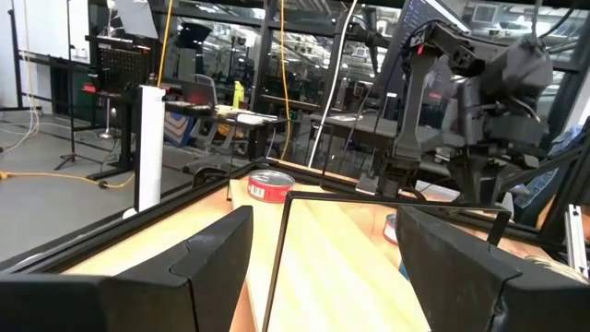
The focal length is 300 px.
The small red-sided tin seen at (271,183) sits 42 cm from the gripper's fingertips.
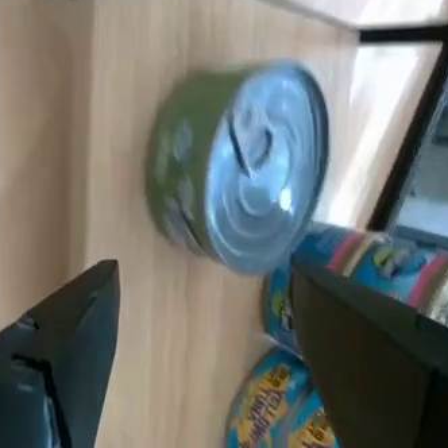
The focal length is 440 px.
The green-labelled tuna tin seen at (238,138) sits 7 cm from the gripper's fingertips.
